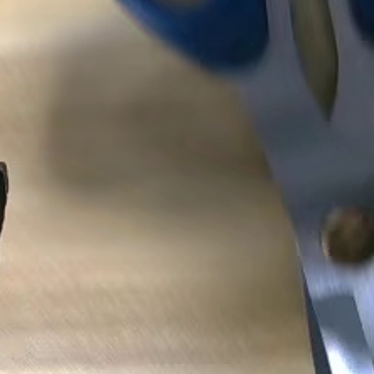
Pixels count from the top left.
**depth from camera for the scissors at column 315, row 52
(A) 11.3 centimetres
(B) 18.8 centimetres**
(A)

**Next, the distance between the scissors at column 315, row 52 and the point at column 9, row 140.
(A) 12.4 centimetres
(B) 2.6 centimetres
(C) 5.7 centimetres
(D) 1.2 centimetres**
(C)

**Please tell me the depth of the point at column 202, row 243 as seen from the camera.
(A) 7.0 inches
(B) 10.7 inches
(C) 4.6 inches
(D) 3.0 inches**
(C)

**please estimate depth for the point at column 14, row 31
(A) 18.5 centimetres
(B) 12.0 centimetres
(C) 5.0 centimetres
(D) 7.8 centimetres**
(B)

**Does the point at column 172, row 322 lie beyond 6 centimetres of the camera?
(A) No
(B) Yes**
(B)

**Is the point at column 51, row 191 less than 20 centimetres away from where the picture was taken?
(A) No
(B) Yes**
(B)

